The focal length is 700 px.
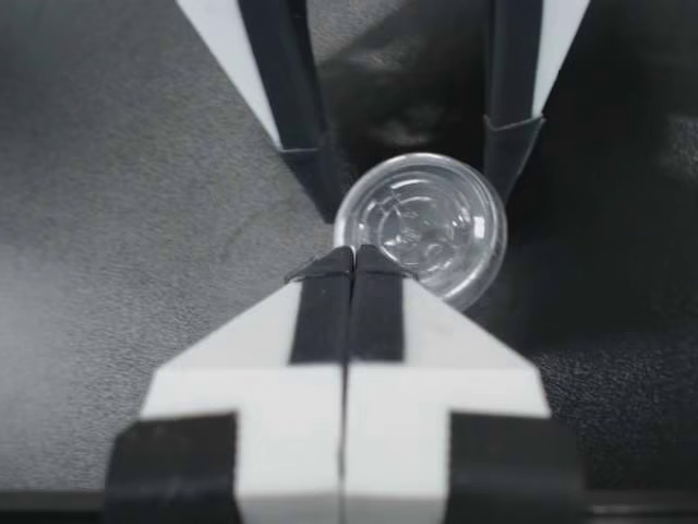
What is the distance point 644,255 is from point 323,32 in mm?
139

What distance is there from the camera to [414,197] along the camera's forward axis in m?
0.18

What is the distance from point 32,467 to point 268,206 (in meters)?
0.12

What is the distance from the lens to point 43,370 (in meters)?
0.25

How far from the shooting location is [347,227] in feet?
0.59

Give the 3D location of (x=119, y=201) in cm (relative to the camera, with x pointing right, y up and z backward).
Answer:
(-8.5, 2.7, -26.2)

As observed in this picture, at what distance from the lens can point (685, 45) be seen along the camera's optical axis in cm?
20.7

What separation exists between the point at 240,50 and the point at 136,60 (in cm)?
16.1

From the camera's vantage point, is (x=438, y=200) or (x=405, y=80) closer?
(x=438, y=200)

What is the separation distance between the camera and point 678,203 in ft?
0.63

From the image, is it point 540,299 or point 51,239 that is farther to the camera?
point 51,239

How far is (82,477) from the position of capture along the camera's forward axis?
0.23m

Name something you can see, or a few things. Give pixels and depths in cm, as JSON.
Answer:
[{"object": "cup", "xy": [421, 224], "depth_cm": 17.4}]

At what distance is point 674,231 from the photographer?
19.1 centimetres

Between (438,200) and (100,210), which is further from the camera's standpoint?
(100,210)

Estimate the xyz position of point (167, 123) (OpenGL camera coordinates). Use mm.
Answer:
(-68, 57, -267)

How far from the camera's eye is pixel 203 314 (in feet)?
0.77

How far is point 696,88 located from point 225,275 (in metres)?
0.16
